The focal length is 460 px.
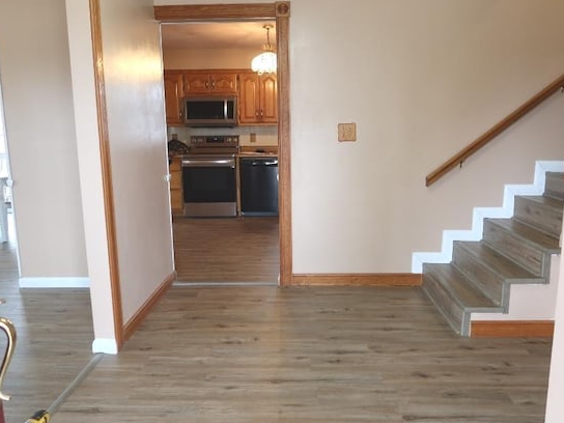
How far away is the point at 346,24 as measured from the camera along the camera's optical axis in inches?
137

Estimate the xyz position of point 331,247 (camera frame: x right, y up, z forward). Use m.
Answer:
(0.41, -0.30, 3.77)

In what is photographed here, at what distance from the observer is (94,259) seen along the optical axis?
262 cm

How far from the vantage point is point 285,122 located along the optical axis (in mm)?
3597

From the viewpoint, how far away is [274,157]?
22.1 ft

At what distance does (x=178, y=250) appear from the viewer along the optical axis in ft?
16.6

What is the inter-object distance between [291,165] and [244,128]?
382 cm

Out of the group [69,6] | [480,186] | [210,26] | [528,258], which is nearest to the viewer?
[69,6]

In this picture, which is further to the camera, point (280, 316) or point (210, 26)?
point (210, 26)

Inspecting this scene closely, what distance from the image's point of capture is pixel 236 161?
679 cm

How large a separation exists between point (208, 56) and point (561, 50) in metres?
4.91

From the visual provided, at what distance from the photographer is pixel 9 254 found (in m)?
4.25

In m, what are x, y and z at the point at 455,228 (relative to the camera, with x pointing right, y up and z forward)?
(1.42, -0.14, 3.69)

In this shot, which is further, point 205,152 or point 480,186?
point 205,152

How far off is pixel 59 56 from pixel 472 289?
3.54m

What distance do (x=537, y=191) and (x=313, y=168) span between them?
181 cm

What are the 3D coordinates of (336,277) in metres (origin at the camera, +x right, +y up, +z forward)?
(0.46, -0.55, 3.80)

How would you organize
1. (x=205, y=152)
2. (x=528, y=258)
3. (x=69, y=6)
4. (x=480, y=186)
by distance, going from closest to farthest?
(x=69, y=6), (x=528, y=258), (x=480, y=186), (x=205, y=152)

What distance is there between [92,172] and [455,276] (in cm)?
259

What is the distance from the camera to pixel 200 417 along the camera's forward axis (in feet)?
6.83

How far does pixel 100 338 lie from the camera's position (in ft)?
8.85

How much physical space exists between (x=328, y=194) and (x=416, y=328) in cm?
127

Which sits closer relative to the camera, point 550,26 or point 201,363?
point 201,363
